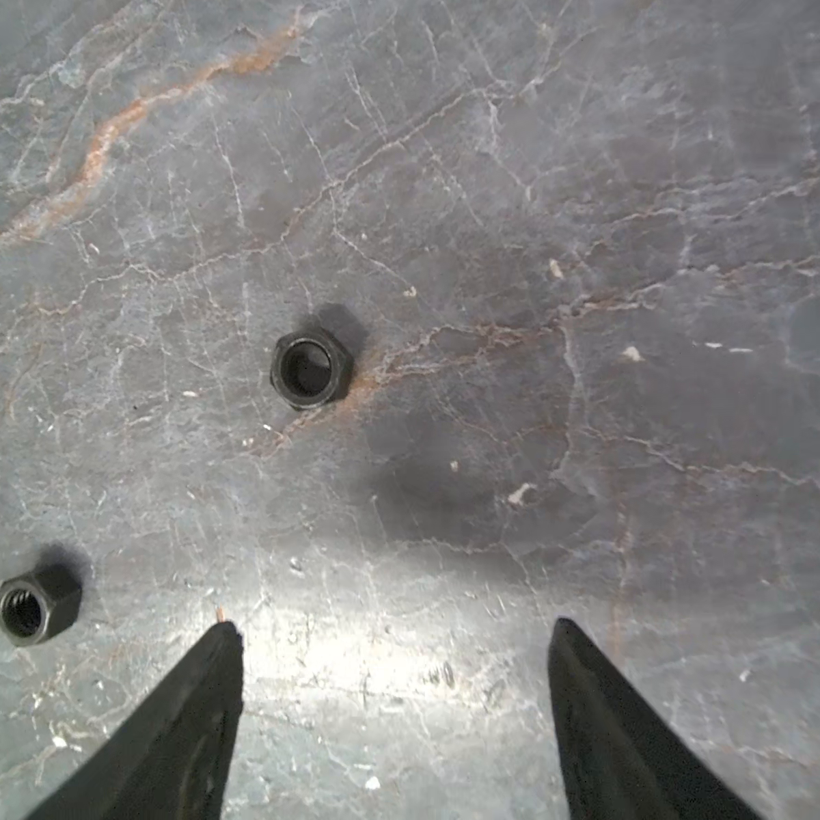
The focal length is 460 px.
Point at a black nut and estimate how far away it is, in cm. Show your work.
Pixel: (39, 599)
Endpoints: (27, 572), (51, 637)
Size in the image = sqrt((51 - 27)^2 + (637 - 572)^2) = 69 px
Actual size: about 2.1 cm
Distance from the camera = focal length * actual size / size in the image = 460 * 2.1 / 69 = 14.0 cm
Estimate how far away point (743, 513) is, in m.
0.12
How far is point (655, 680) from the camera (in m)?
0.13
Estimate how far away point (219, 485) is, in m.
0.15
